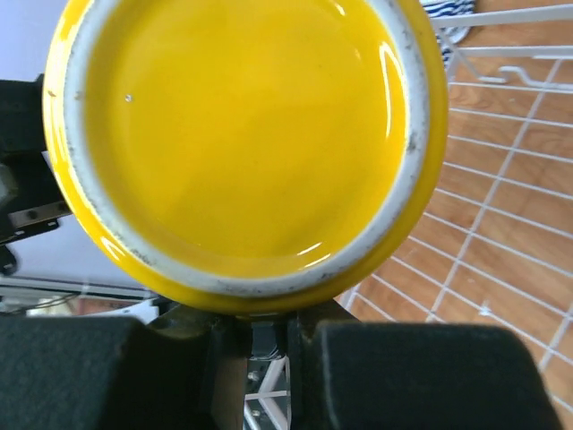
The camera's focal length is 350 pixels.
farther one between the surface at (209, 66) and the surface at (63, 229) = the surface at (63, 229)
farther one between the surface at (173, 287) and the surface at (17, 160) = the surface at (17, 160)
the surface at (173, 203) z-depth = 0.068 m
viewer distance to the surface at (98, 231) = 0.068 m
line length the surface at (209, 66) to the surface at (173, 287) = 0.046 m
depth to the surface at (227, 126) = 0.067 m
